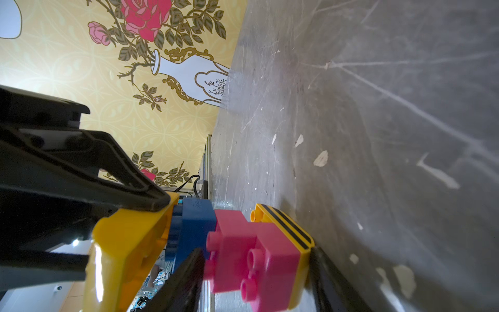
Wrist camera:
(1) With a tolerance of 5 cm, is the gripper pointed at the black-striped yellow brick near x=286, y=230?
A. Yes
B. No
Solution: A
